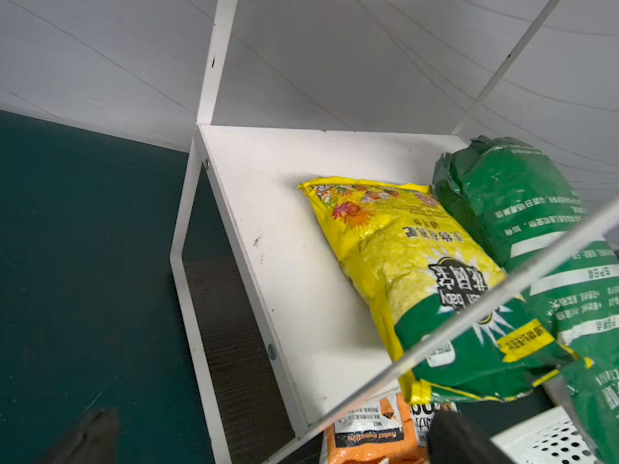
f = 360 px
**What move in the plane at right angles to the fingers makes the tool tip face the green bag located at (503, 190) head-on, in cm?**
right: 15.0 cm, up: 0.1 cm

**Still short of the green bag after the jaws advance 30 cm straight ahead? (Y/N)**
N

